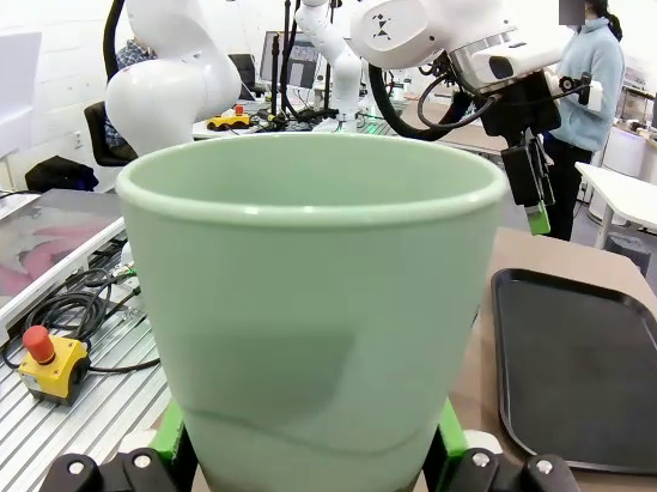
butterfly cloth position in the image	Can't see any butterfly cloth
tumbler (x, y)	310,316
